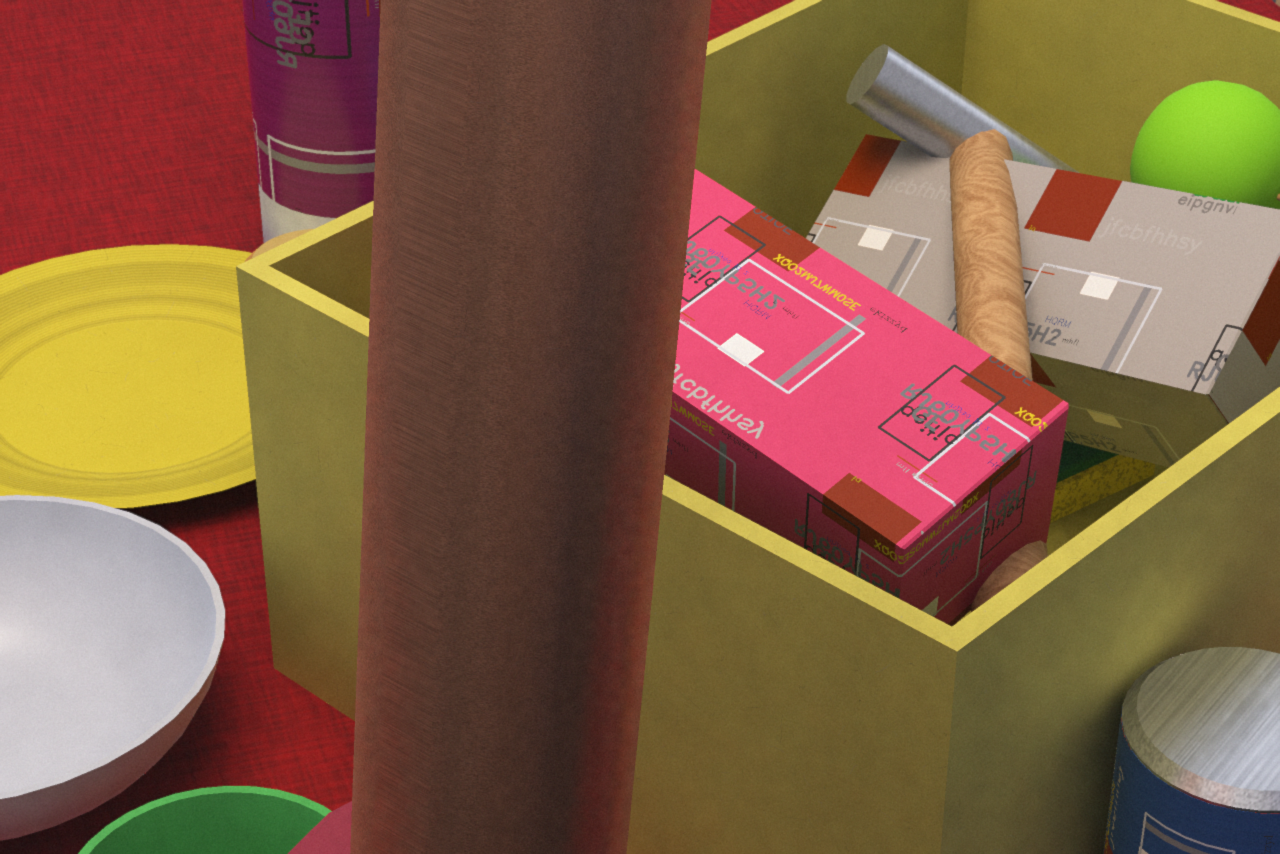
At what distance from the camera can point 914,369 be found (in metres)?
0.814

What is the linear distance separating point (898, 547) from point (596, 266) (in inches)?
9.57

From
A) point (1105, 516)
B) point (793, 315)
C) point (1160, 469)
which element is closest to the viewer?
point (1105, 516)

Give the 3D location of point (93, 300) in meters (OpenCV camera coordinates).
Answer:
(-0.240, -0.056, 1.191)

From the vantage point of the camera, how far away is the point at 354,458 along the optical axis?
895mm

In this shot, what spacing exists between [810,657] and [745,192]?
0.350 meters

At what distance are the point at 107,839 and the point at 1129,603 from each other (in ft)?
1.010

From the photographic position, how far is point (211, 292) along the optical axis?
1.194 m

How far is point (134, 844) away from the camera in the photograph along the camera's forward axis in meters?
0.801

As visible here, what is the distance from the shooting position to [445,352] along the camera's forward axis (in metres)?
0.559

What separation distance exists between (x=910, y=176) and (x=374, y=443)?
500 millimetres

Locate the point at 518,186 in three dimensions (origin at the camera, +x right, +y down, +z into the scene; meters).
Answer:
(-0.024, -0.048, 0.537)

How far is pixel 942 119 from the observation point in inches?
40.82

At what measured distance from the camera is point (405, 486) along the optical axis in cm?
58.2

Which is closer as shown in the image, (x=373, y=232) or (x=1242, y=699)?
(x=373, y=232)

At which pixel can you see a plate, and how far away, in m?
[124, 376], 1.149 m

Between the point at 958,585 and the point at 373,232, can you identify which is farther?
the point at 958,585

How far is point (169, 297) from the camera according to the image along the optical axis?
119.4 cm
